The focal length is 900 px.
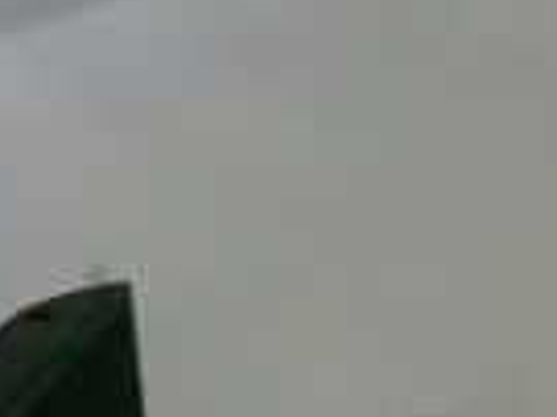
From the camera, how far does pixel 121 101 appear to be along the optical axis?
0.25 meters

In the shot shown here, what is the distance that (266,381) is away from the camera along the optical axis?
18.5cm

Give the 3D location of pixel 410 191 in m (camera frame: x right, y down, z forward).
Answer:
(0.036, -0.004, 0.237)

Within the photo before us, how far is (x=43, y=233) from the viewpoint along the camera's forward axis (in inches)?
8.26

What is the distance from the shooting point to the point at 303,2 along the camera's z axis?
302 mm

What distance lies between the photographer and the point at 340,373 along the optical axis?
189 mm

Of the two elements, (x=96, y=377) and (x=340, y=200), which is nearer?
(x=96, y=377)

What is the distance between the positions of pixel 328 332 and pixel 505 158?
0.291ft

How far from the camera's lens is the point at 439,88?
0.907ft

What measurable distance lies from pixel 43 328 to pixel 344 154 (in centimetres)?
16.6

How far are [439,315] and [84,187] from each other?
0.292 ft

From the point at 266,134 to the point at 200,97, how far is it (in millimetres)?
22

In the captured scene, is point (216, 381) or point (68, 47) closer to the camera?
point (216, 381)

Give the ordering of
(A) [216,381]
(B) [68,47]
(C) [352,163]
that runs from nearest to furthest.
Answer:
1. (A) [216,381]
2. (C) [352,163]
3. (B) [68,47]

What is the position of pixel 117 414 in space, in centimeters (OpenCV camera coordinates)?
(-1.5, 2.0, 8.8)

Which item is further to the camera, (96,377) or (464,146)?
(464,146)

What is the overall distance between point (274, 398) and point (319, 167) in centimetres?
7.7

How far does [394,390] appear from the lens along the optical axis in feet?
0.61

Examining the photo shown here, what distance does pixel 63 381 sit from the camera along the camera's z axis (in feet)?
0.26

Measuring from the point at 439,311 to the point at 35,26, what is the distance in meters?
0.14

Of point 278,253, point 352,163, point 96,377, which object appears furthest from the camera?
point 352,163

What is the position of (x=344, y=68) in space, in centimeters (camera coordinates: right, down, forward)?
(2.1, -4.2, 27.7)

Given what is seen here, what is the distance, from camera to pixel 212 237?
0.21m
